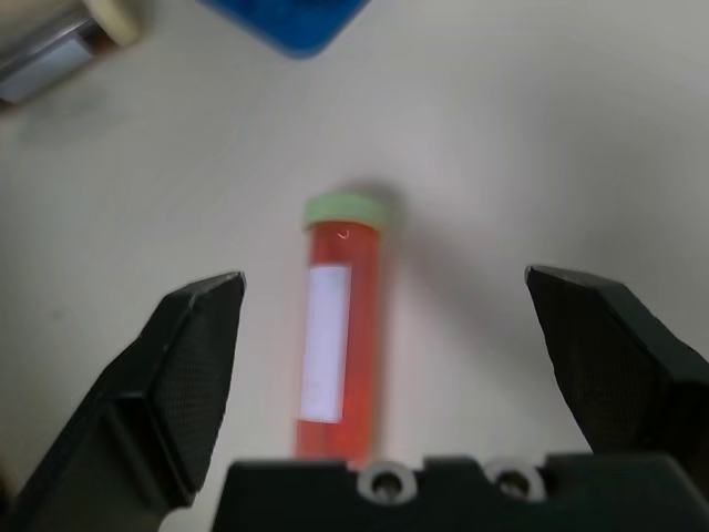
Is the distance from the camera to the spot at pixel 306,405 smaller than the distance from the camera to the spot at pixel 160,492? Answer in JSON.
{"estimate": false}

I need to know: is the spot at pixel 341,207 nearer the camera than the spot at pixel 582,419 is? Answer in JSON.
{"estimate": false}

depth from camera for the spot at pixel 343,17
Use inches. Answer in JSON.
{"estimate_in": 8.8}

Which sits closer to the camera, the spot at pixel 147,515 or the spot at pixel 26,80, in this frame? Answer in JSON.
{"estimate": "spot at pixel 147,515"}

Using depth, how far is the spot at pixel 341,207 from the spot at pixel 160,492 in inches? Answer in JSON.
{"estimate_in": 4.8}

